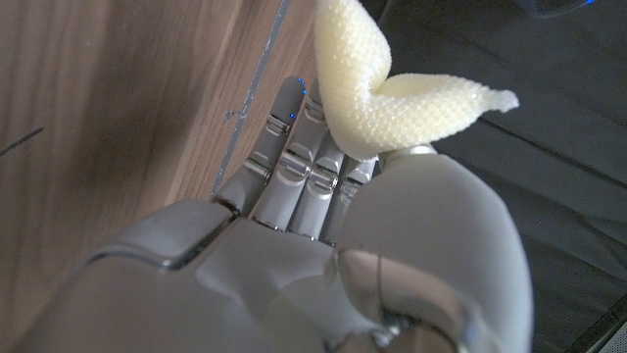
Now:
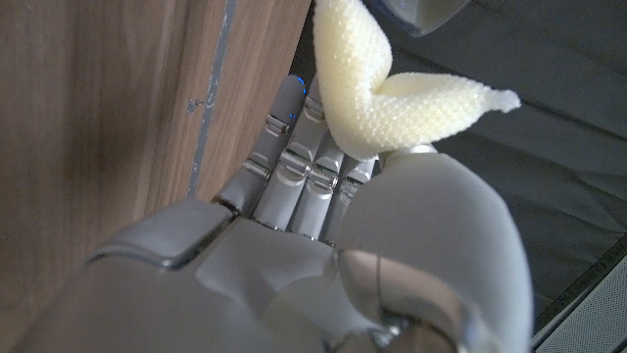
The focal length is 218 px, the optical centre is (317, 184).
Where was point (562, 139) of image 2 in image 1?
[570, 182]
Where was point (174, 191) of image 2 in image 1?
[199, 193]
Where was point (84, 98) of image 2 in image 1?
[151, 95]
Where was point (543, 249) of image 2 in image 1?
[553, 293]
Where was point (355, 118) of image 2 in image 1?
moved
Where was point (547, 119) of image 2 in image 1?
[555, 161]
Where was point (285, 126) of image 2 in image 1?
moved
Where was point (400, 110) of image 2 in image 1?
moved
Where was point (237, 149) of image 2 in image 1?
hidden
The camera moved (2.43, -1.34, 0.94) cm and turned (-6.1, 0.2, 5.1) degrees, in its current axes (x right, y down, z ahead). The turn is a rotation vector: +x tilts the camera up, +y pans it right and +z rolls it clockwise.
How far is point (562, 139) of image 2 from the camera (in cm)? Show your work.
Match in image 1: (570, 182)
Lens distortion: small
Corrected for the turn = (570, 182) rotated by (6.1, -0.2, -5.1) degrees = (569, 136)
Parallax in x = 569 - 562 = 7 px, too small to triangulate
Depth ≈ 42.8 cm
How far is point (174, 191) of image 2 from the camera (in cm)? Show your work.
Match in image 1: (199, 193)
Lens distortion: small
Corrected for the turn = (199, 193) rotated by (6.1, -0.2, -5.1) degrees = (198, 180)
Parallax in x = 198 - 174 = 24 px
Pixels from centre = 198 - 317 = -119 px
Depth = (focal length × move right - pixels from centre × move ahead) / parallax = (218 × 2.43 - (-119) × 0.94) / 24 = (529.74 - (-111.86)) / 24 = 641.6 / 24 = 26.7 cm
